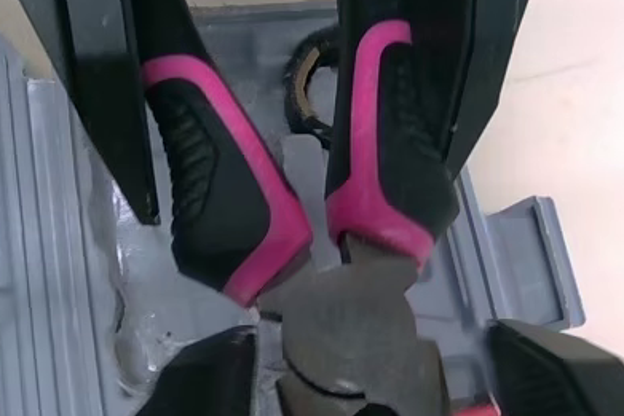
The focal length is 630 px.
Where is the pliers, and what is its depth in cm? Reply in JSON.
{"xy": [363, 386], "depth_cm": 9.7}
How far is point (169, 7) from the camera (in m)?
0.10
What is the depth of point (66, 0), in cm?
8.5
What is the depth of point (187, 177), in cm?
10.1
